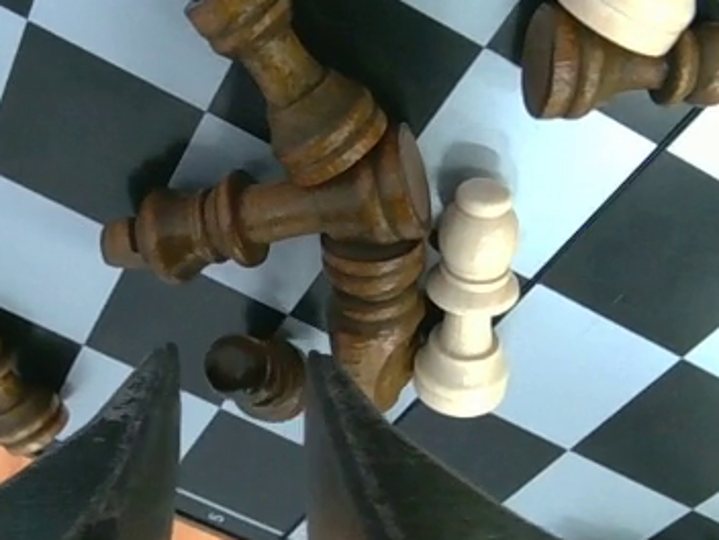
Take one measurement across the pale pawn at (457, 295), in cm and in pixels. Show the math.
Real size ≈ 1.4 cm
Edges: (425, 292), (513, 302)
Size in pixels = √((513 - 425)² + (302 - 292)²) = 89 px
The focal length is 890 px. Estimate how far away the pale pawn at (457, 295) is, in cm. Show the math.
Distance from the camera = focal length · real size / size in pixels = 890 · 1.4 / 89 = 14.0 cm
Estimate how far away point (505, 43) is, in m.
0.129
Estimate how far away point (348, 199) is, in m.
0.131
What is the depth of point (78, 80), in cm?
14.5
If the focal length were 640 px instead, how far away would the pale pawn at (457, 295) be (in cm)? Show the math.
Distance from the camera = focal length · real size / size in pixels = 640 · 1.4 / 89 = 10.1 cm
